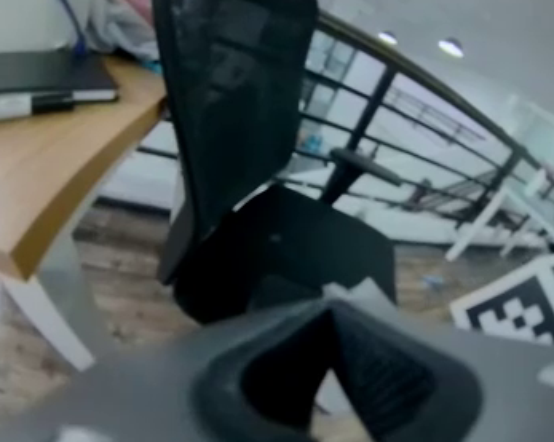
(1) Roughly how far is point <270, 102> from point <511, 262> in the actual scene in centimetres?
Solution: 302.7 cm
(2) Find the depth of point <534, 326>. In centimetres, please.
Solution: 8.3 cm
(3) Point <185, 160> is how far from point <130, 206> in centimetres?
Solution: 93.5 cm
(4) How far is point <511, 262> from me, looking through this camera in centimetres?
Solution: 190.8 cm
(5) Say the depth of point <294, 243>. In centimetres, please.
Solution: 61.0 cm
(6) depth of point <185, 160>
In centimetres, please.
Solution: 28.9 cm
